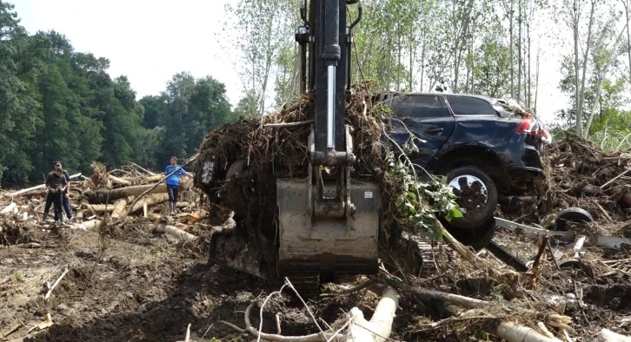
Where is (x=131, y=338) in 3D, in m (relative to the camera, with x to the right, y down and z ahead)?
(-1.71, 1.55, 6.68)

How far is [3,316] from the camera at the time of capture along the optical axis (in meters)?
7.60

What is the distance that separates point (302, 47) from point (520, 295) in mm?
3425

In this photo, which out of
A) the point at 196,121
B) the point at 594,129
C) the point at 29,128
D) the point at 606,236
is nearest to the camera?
the point at 606,236

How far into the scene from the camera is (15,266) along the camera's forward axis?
11.1 m

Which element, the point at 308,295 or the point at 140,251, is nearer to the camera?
the point at 308,295

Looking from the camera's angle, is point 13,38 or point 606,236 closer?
point 606,236

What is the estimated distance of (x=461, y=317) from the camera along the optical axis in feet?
19.6

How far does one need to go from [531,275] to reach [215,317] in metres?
3.31

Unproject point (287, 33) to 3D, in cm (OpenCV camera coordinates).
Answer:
(-135, -657, 3428)

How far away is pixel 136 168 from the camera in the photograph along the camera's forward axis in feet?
74.3

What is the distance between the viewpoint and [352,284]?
822 centimetres

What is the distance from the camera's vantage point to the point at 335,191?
6324 mm

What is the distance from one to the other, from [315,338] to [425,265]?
2.42 metres

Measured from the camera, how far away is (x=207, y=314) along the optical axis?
7.75 meters

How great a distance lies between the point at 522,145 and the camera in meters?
8.96

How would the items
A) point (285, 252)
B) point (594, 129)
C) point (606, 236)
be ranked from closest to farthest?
point (285, 252) → point (606, 236) → point (594, 129)

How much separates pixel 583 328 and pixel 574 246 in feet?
14.6

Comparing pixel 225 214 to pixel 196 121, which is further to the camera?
pixel 196 121

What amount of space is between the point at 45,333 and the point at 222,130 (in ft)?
8.55

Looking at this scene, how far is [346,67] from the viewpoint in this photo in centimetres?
673

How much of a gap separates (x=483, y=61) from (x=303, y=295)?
3023cm

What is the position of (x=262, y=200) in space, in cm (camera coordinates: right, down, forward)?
(-53, 29, 721)
